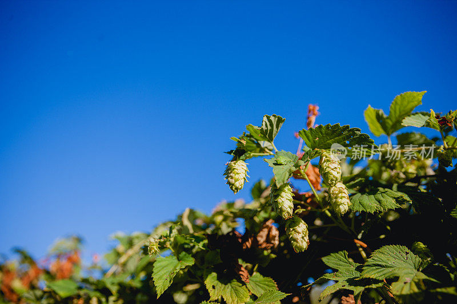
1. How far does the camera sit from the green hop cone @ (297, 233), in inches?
Close to 12.6 inches.
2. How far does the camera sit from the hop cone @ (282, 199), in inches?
Close to 11.9 inches.
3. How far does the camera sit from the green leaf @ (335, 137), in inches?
Close to 13.3 inches.
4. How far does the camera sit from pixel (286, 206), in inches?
Close to 11.8 inches.
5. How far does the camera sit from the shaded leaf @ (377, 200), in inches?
Close to 13.6 inches.
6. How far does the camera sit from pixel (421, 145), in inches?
Close to 17.6 inches.
